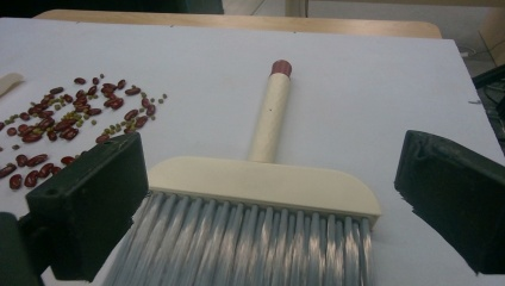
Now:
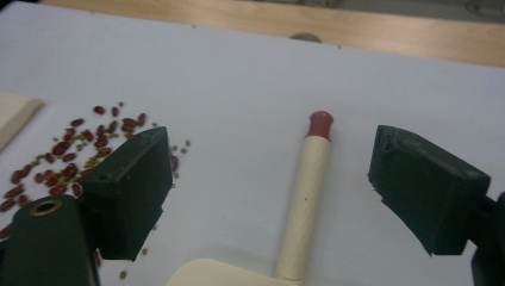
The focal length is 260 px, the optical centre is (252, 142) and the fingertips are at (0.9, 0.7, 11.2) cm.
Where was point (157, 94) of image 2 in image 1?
[137, 68]
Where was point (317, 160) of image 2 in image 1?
[279, 87]
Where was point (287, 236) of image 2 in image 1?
[256, 136]
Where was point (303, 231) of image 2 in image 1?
[270, 130]
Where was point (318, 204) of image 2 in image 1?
[282, 115]
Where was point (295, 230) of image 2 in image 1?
[262, 129]
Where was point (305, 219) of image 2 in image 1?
[270, 122]
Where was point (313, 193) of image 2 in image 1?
[277, 106]
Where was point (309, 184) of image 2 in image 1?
[272, 100]
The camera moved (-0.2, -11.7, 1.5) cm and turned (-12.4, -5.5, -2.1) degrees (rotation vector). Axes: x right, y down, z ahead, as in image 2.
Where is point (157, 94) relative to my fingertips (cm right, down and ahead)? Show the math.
Match in image 1: (137, 68)
Lens distortion: small
Corrected for the turn = (137, 68) rotated by (12.4, 5.5, 2.1) degrees = (161, 2)
Parallax in y = 2 − 94 = -92 px
Pixels from centre = 2 − 142 = -140 px
Depth = (focal length × move down − pixels from centre × move ahead) ÷ parallax = (260 × (-11.7) − (-140) × 1.5) ÷ (-92) = (-3042 − (-210)) ÷ (-92) = -2832 ÷ (-92) = 30.8 cm
Right of the camera = (x − centre x) × depth ÷ focal length = (157 − 252) × 30.8 ÷ 260 = -11.3 cm
Down from the camera = (y − centre y) × depth ÷ focal length = (94 − 142) × 30.8 ÷ 260 = -5.7 cm
From the fingertips = (right, down, depth) − fingertips = (-11.3, -5.7, 30.8) − (0.9, 0.7, 11.2) = (-12.2, -6.4, 19.6) cm
Between the fingers? no
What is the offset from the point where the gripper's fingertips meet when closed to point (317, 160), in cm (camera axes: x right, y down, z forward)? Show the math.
Match in image 1: (279, 87)
Lens distortion: small
Corrected for the turn = (279, 87) rotated by (12.4, 5.5, 2.1) degrees = (311, 25)
Parallax in y = 25 − 160 = -135 px
Pixels from centre = 25 − 142 = -117 px
Depth = (focal length × move down − pixels from centre × move ahead) ÷ parallax = (260 × (-11.7) − (-117) × 1.5) ÷ (-135) = (-3042 − (-175.5)) ÷ (-135) = -2866.5 ÷ (-135) = 21.2 cm
Right of the camera = (x − centre x) × depth ÷ focal length = (317 − 252) × 21.2 ÷ 260 = 5.3 cm
Down from the camera = (y − centre y) × depth ÷ focal length = (160 − 142) × 21.2 ÷ 260 = 1.5 cm
From the fingertips = (right, down, depth) − fingertips = (5.3, 1.5, 21.2) − (0.9, 0.7, 11.2) = (4.4, 0.8, 10.0) cm
Between the fingers? no
